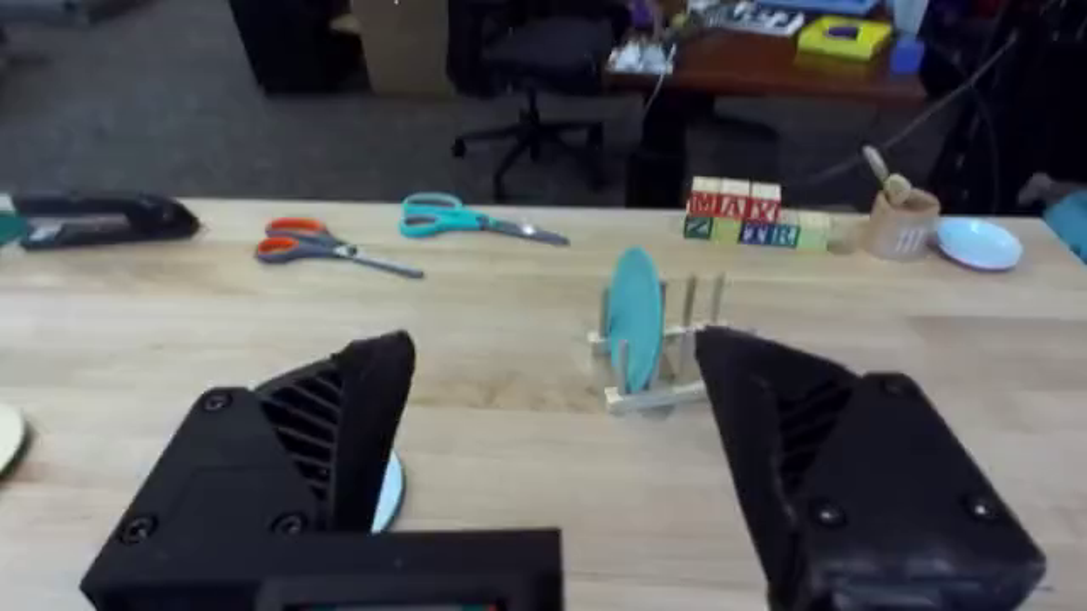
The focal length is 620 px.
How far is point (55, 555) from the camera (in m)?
0.418
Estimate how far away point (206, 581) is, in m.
0.093
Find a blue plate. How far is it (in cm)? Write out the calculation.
Pixel: (636, 302)
Opposite edges: (636, 248), (636, 391)
Span in the image = 391 − 248 = 143 px
Actual span ≈ 11.0 cm
Distance from the camera = focal length × actual span ÷ span in the image = 620 × 11.0 ÷ 143 = 47.7 cm
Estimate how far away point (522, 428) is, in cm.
49.0
